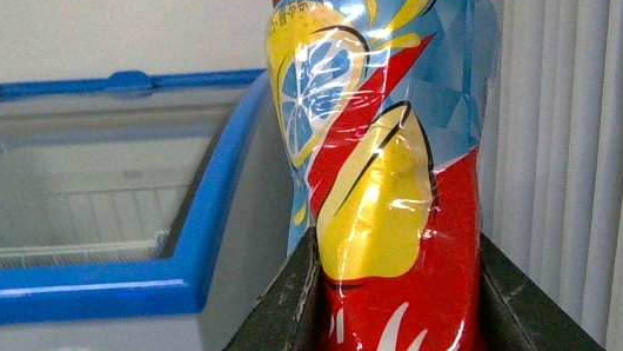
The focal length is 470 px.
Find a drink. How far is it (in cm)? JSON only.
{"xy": [382, 34], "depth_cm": 8.2}
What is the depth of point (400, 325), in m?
0.07
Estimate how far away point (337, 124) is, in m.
0.08
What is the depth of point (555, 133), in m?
0.56
